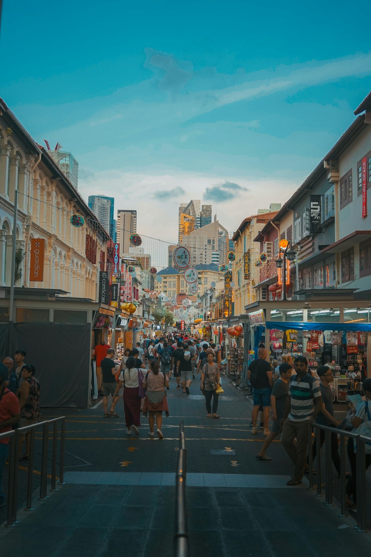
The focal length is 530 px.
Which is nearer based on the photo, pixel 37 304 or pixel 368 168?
pixel 37 304

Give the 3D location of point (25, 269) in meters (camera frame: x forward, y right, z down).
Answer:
(23.25, -7.07, -0.38)

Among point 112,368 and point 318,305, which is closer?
point 112,368

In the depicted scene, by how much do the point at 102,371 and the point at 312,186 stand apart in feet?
62.7

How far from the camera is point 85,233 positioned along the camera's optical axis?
1519 inches

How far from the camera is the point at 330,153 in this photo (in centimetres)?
2411

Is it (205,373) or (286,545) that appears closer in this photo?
(286,545)

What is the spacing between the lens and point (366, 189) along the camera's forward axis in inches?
813

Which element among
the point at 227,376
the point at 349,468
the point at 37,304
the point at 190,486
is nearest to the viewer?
the point at 190,486

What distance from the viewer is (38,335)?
51.9 feet

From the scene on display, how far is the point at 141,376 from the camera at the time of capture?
1188 centimetres

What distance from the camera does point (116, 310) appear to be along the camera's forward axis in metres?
23.5

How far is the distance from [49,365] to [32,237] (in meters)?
11.0

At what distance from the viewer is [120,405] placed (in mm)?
17125

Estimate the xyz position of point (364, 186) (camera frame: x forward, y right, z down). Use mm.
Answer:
(20828, 7094, -3631)

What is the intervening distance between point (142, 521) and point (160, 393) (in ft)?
17.4

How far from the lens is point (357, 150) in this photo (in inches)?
862

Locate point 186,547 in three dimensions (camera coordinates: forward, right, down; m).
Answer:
(3.17, 0.01, 1.62)

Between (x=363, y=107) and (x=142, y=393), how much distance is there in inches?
533

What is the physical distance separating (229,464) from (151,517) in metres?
3.26

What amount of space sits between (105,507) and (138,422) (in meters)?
5.32

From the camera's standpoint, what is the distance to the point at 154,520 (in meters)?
5.98

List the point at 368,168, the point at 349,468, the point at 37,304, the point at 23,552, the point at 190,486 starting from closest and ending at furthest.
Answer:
1. the point at 23,552
2. the point at 190,486
3. the point at 349,468
4. the point at 37,304
5. the point at 368,168
